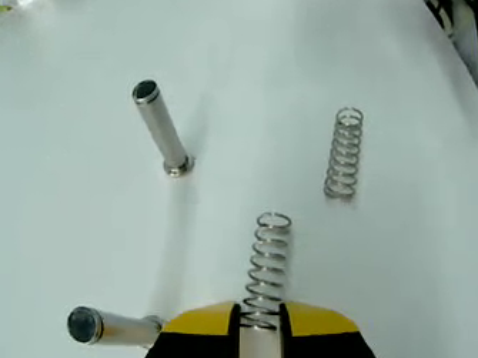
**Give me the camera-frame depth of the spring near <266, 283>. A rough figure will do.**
13cm

